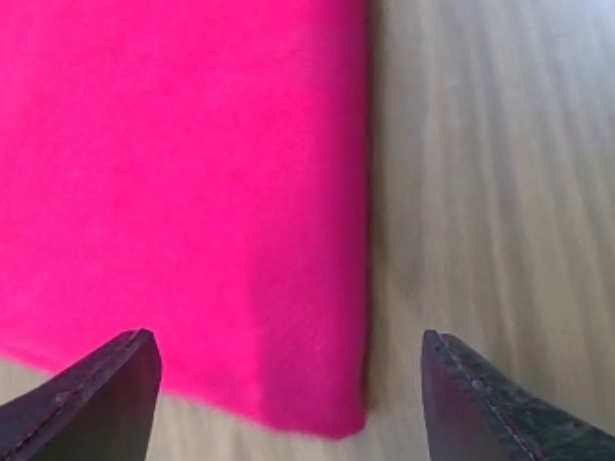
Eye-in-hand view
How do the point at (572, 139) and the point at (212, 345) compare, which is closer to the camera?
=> The point at (572, 139)
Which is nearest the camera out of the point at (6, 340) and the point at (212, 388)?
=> The point at (212, 388)
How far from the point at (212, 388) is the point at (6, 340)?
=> 8.6 centimeters
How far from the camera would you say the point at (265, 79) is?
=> 18.4 centimeters
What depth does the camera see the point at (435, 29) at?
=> 17.0 centimeters
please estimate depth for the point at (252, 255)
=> 18.9 centimeters
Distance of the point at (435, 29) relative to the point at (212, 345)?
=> 9.7 centimeters
